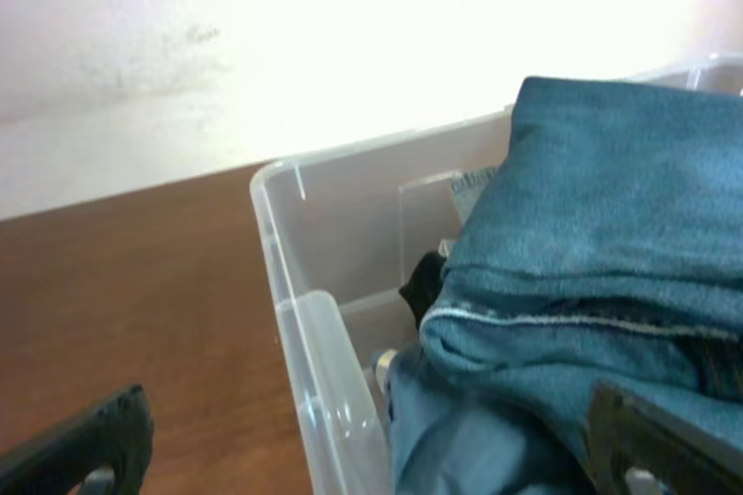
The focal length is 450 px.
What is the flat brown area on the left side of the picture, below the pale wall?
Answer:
It is a brown surface that looks like wood.
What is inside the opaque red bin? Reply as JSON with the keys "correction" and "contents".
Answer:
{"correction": "The bin is not opaque red; it is clear, see-through plastic.", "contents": "folded blue denim and other items"}
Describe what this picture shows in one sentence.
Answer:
A clear plastic bin holding folded blue denim sits on a brown surface against a whitish wall, with dark gripper fingers at the lower corners.
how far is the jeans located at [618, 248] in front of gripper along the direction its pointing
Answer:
92mm
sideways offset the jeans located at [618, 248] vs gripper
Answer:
101mm to the right
